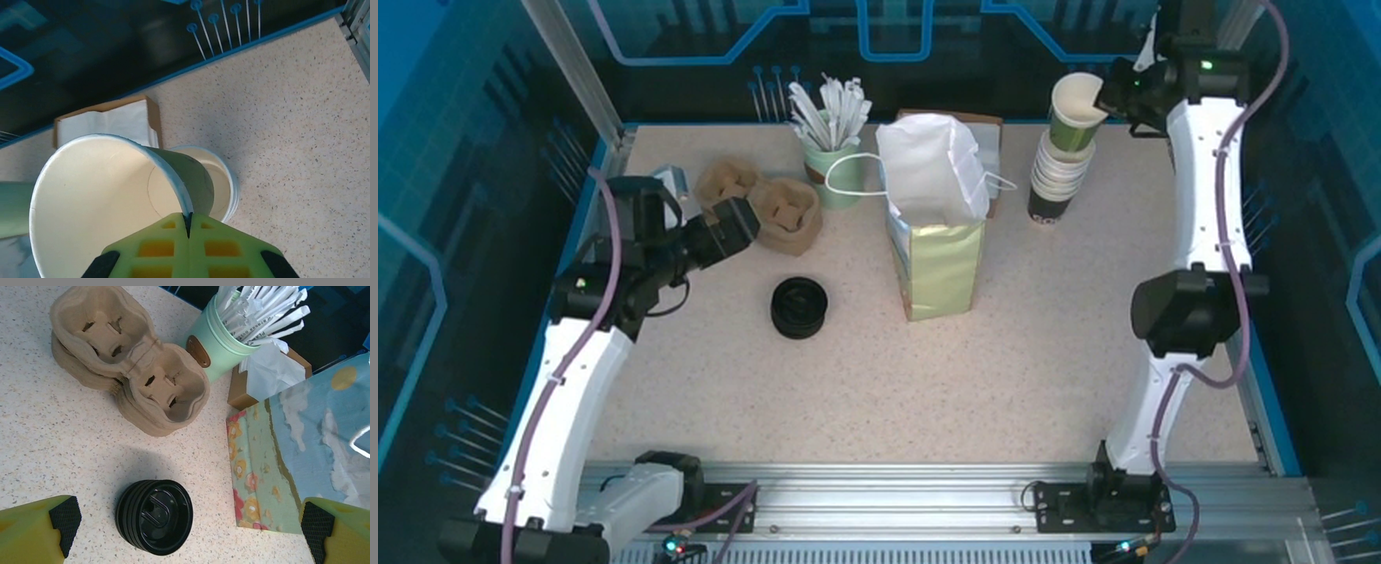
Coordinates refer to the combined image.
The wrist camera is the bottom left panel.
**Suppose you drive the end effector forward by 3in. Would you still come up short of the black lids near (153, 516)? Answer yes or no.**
Yes

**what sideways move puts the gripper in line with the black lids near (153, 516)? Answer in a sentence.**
Seen from the wrist camera, the black lids near (153, 516) are offset from the fingertips by 1.8in left.

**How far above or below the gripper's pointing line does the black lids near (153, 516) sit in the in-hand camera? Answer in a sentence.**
The gripper's vertical error to the black lids near (153, 516), expressed in its own frame, is 6.6in down.

